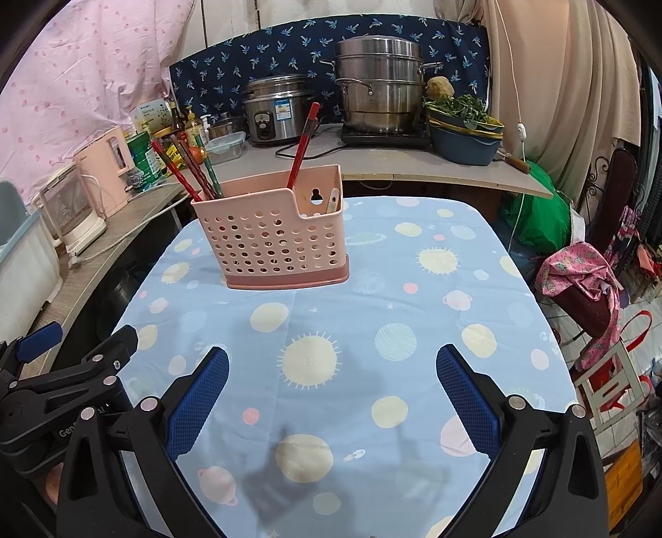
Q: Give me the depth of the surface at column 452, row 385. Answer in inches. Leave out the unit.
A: 3.3
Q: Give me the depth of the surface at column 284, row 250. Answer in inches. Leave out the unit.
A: 12.5
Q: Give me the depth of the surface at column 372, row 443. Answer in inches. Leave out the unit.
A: 7.8
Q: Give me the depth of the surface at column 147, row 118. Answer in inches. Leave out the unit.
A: 28.7
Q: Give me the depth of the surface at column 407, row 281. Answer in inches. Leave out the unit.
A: 13.3
